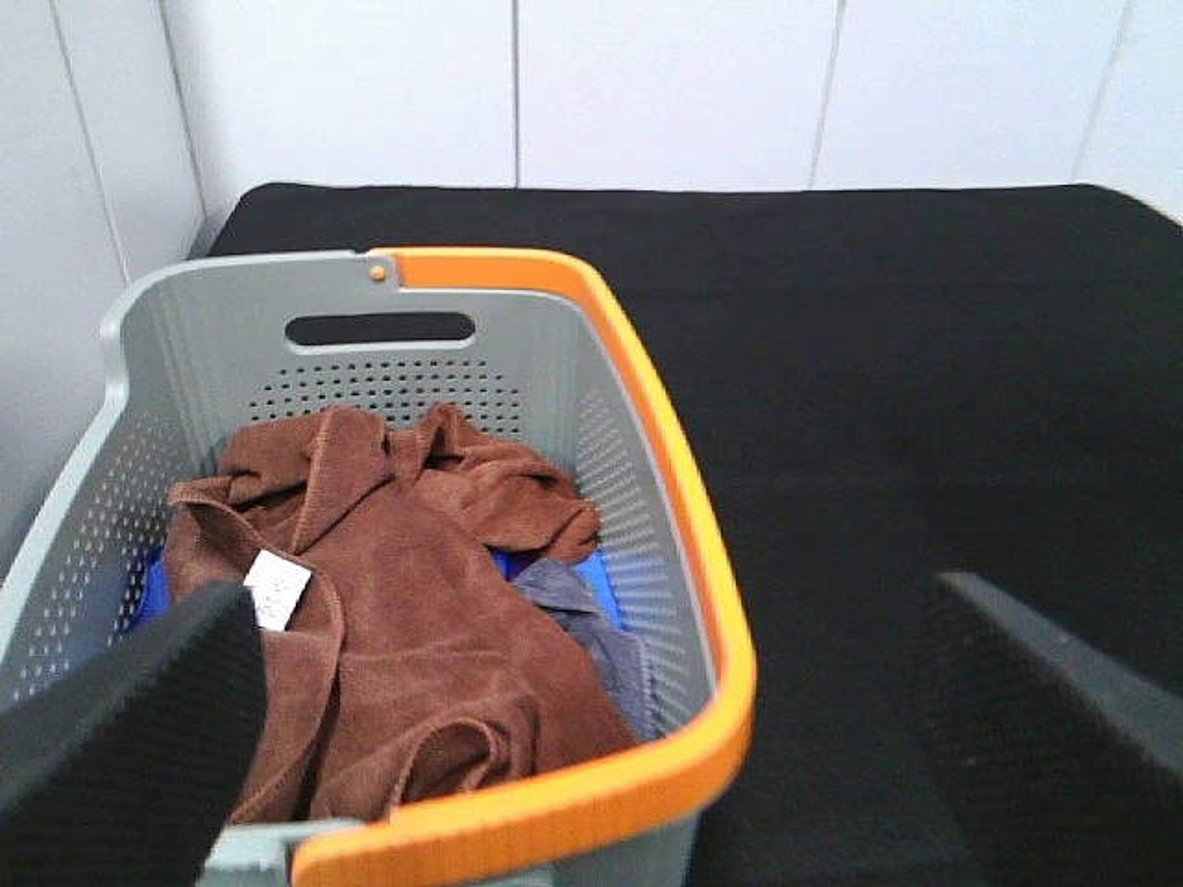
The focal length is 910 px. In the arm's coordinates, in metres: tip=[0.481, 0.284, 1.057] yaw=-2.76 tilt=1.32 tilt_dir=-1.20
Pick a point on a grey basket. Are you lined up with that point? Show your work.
Grey basket: at (688, 557)
Going straight down, the gripper lands: below the image
Error right in the image ~ 0.051 m
Error up in the image ~ 0.173 m
Image right, in the arm's axes = (cos(yaw), sin(yaw)) = (cos(-2.76), sin(-2.76)) = (-0.928, -0.372)
Image up, in the arm's axes = (-sin(yaw), cos(yaw)) = (0.372, -0.928)
Move = error right * image right + error up * image up = 0.051 * (-0.928, -0.372) + 0.173 * (0.372, -0.928) = (0.017, -0.180) m
New position = tip + move = (0.481, 0.284) + (0.017, -0.180) = (0.498, 0.104) m
Length of the move = sqrt(0.017**2 + (-0.180)**2) = 0.181 m
Lined up (within 0.02 m)? 0.181 >= 0.02, so no
